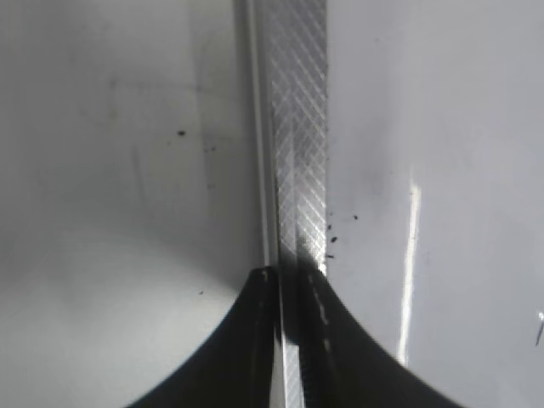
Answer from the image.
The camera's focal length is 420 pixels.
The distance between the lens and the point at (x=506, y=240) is 14.6 cm.
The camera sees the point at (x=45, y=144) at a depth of 9.6 cm.
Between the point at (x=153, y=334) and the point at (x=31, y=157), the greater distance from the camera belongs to the point at (x=153, y=334).
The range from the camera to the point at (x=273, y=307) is 10.9 cm.
